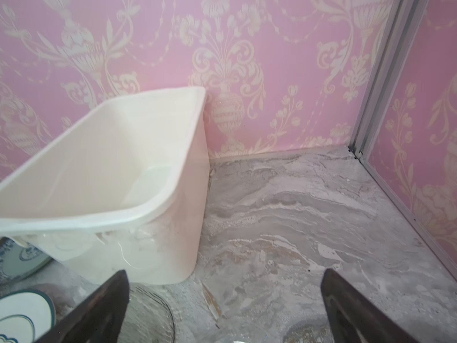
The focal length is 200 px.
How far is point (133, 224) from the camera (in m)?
0.17
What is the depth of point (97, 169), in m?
0.38
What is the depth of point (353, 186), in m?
0.39
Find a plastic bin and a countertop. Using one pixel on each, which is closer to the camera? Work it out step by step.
Plastic bin: at (154, 249), depth ≈ 22.6 cm
Countertop: at (290, 210), depth ≈ 37.1 cm
Comparison: 22.6 < 37.1
Closer to the camera: plastic bin
